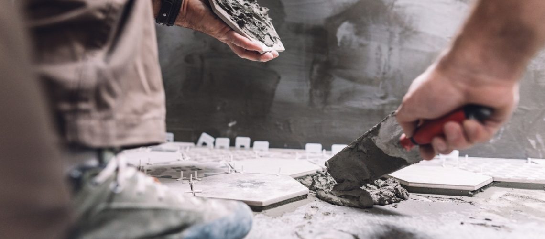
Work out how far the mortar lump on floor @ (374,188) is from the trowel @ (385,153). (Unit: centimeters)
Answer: Around 7.3 cm, point to point.
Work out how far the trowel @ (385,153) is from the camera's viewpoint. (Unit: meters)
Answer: That's 0.428 m.
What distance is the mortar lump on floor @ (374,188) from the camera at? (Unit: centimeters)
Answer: It's 48.0 cm away.
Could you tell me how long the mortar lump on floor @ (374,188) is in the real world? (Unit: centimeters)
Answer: It comes to about 15.0 cm.
